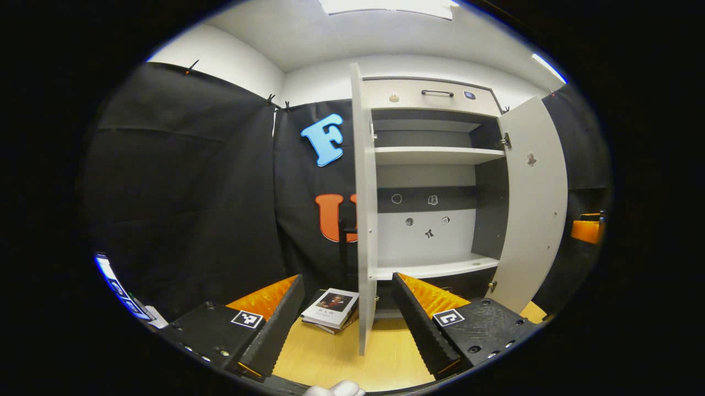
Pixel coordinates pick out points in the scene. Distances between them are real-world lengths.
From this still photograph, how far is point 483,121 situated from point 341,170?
0.76 meters

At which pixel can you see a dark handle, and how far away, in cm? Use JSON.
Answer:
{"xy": [438, 93], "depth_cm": 41.6}

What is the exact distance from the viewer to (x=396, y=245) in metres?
0.75

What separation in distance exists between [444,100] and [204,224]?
1.00 m

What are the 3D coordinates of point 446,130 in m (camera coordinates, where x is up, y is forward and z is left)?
(0.362, 0.648, -0.431)

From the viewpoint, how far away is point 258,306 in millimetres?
82

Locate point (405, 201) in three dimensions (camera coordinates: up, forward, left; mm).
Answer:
(2, 732, -235)

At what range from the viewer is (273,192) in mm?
930

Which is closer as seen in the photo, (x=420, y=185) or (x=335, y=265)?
(x=420, y=185)

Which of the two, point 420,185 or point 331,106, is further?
point 331,106

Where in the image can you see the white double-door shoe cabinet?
[435, 155]

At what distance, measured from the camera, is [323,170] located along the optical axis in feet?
3.20

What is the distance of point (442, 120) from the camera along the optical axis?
0.51 metres

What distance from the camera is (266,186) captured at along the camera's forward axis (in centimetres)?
86.7

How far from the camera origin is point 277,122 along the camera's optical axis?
37.46 inches

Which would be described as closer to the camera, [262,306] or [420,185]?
[262,306]

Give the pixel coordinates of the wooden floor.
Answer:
(330,357)

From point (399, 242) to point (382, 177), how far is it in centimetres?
33.6

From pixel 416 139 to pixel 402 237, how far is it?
1.634 ft

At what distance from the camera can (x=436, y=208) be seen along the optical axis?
0.71 metres
